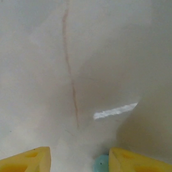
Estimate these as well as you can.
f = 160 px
Say how the jaws should travel, in their own frame, to arrive at the loose blue earbud at (102, 171). Answer in cm. Number only. Count right and down and forward as positive.
(1.3, 1.0, -0.3)
